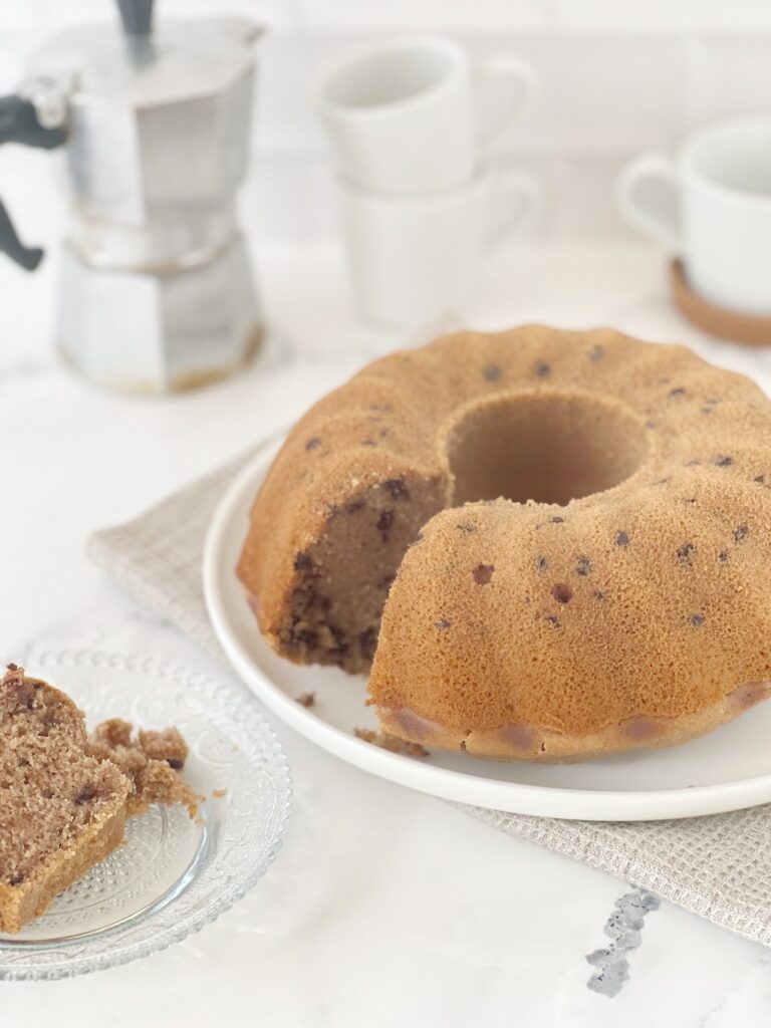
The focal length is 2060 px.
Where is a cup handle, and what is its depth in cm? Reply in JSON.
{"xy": [649, 212], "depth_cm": 113.8}
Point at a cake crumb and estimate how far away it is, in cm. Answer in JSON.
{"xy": [391, 742], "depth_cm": 80.4}
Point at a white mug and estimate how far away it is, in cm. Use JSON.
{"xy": [417, 112], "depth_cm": 101.5}
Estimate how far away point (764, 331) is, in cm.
105.5
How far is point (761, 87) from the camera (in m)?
1.094
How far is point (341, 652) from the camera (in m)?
0.853
